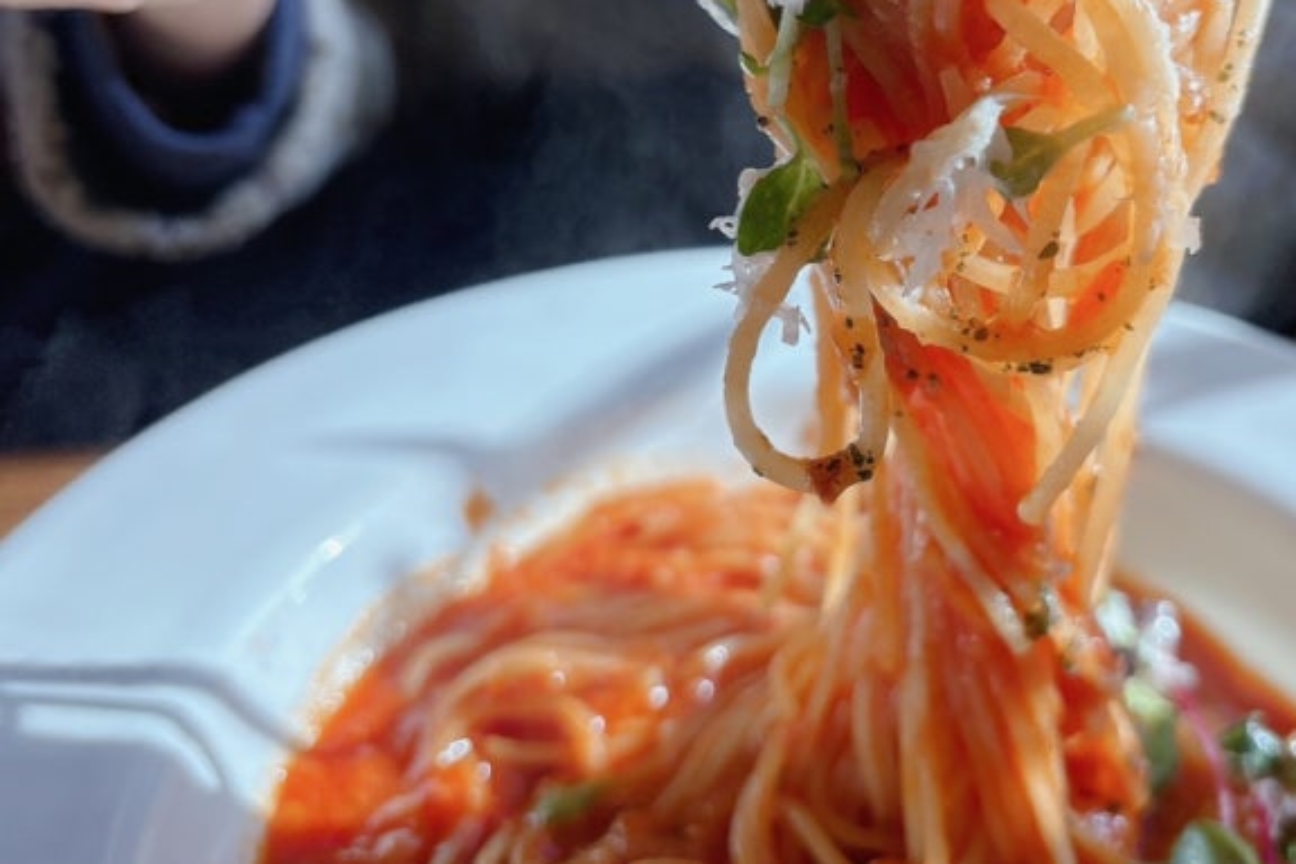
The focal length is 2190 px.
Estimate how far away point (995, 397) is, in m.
0.27
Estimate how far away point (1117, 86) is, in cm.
22.7
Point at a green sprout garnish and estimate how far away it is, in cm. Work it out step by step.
Pixel: (1049, 149)
Edge pixels: (997, 178), (1128, 106)
Size in the image = √((1128 − 997)² + (178 − 106)²) = 149 px
Actual size ≈ 1.5 cm
Distance from the camera = focal length × actual size / size in the image = 2190 × 1.5 / 149 = 22.0 cm
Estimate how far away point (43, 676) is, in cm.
28.1
